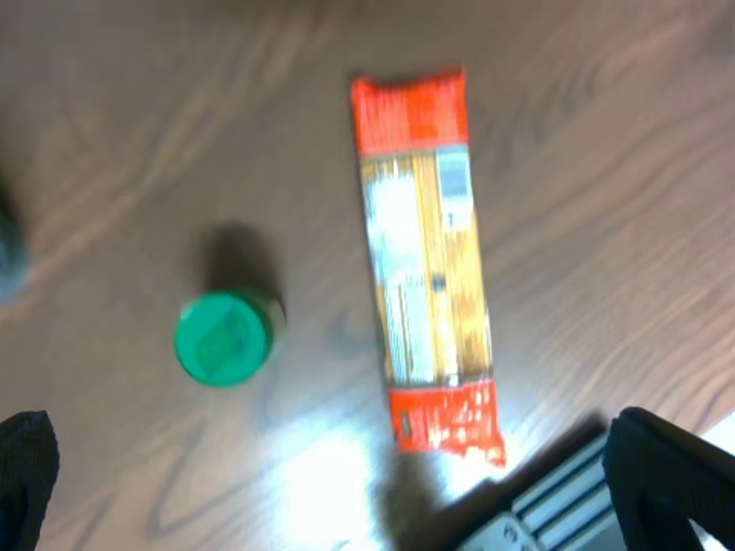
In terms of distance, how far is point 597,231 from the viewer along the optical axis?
41.3cm

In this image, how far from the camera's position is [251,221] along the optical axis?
41.4 centimetres

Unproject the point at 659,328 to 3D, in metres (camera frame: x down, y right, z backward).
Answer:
(0.043, 0.236, -0.417)

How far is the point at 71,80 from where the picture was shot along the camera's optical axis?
40.8 centimetres

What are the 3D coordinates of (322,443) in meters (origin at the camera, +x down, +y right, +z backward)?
(0.143, -0.039, -0.423)

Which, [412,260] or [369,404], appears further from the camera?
[369,404]

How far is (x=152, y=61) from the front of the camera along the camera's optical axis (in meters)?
0.41

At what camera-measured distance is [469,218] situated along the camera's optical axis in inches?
15.18

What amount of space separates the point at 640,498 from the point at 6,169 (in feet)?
1.65

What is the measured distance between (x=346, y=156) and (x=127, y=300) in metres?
0.23

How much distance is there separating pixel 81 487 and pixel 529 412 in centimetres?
39.6

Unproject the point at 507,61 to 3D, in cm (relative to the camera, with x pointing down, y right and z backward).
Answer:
(-17.2, 11.2, -40.6)

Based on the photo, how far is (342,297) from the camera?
16.40 inches

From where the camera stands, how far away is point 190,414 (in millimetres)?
423

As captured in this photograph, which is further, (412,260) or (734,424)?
(734,424)

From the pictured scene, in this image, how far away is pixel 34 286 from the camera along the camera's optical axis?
1.370 ft

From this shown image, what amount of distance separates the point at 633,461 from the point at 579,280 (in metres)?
0.35

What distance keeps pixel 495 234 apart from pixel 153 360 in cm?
30.9

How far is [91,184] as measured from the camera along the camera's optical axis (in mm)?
413

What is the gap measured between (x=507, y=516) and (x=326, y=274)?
23.9 cm
